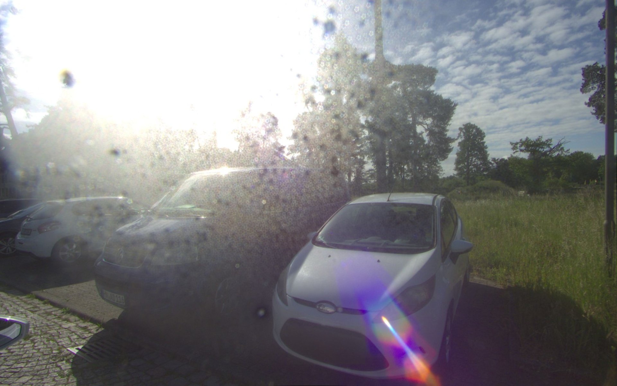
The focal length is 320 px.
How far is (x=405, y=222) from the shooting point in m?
5.29

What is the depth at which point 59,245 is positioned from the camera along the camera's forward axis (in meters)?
6.92

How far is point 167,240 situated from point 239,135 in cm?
6409

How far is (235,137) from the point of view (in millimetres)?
67604

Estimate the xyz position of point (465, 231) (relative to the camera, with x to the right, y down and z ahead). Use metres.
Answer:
(2.22, 0.44, 4.47)

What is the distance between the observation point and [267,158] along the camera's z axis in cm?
5928

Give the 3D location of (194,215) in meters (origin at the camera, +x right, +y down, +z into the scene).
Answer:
(-1.42, 0.20, 3.91)

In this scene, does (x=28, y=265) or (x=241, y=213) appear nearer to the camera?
(x=241, y=213)

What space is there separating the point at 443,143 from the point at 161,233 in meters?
44.7

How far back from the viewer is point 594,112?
35.8 metres

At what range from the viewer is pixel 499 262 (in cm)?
559

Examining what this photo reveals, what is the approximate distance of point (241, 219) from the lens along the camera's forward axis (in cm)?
397

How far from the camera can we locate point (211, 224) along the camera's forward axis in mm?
3674

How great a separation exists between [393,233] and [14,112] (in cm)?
4261

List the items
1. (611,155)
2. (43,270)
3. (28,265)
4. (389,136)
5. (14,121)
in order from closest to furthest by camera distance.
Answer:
(611,155) < (43,270) < (28,265) < (14,121) < (389,136)

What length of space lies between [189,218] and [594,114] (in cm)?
4753

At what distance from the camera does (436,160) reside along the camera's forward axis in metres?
44.7

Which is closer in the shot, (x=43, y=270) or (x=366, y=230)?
(x=366, y=230)

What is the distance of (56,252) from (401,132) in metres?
42.2

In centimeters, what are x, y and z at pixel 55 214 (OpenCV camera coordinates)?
(-551, 33, 687)

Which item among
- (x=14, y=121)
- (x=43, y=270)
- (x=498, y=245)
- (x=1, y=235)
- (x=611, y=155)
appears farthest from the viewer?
(x=14, y=121)

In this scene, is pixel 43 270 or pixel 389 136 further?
pixel 389 136

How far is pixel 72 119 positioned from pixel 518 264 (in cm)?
2839
